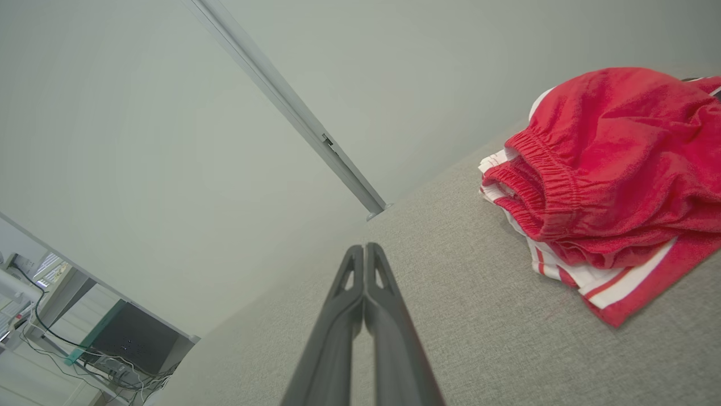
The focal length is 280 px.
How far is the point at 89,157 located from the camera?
801 millimetres

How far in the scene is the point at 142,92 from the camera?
28.25 inches

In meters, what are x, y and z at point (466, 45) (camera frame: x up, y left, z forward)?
(0.344, -0.231, 0.640)

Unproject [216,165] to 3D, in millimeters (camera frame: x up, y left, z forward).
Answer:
(107, 412, 805)

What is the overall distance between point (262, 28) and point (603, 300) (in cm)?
74.7

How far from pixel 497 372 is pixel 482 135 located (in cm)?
65.2

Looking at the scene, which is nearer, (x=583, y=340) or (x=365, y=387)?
(x=583, y=340)

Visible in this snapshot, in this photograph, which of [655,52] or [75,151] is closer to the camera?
[655,52]

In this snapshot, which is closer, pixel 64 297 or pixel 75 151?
pixel 75 151

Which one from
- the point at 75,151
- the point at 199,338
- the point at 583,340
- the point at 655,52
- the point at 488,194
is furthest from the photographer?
the point at 199,338

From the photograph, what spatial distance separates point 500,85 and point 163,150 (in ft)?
2.932

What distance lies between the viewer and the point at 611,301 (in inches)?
6.34

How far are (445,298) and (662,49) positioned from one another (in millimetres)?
826

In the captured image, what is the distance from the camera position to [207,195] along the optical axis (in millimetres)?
849

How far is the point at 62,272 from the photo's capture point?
1.076 m

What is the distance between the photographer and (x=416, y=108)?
70.6 centimetres

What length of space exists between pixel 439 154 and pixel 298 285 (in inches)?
19.64

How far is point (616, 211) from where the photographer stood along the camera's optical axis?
0.163 m

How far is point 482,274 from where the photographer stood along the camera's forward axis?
247mm

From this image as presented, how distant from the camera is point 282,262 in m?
0.960

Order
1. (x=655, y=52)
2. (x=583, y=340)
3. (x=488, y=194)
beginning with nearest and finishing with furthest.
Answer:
(x=583, y=340) → (x=488, y=194) → (x=655, y=52)

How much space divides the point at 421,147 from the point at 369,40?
27.6 cm

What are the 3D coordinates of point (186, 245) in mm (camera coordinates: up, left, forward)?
(-146, 594, 938)
